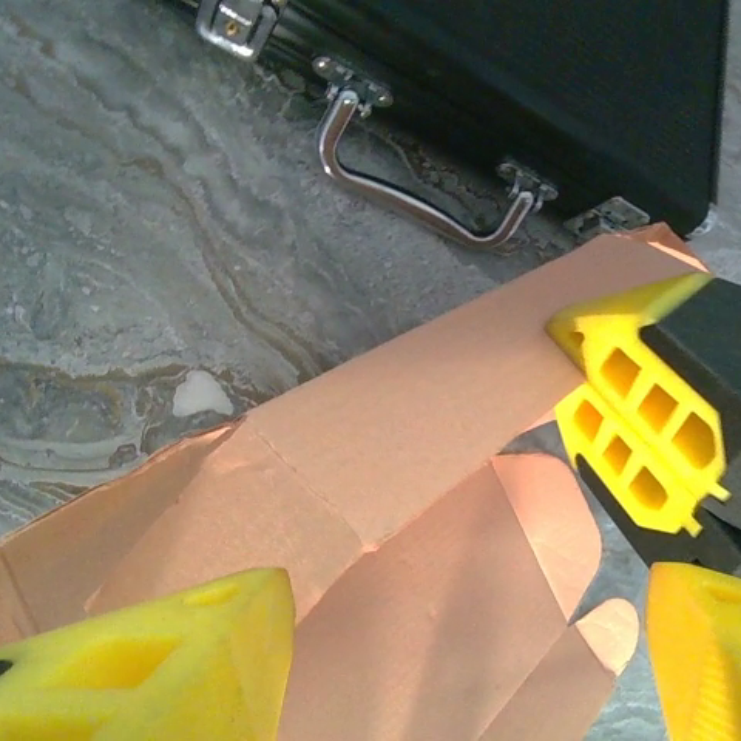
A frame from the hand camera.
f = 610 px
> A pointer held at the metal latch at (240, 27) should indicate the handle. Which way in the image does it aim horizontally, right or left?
right
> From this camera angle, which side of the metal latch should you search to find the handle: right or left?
right
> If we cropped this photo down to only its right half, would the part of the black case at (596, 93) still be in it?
yes
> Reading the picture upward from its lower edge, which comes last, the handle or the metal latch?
the metal latch
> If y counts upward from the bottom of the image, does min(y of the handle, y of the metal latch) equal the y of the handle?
yes
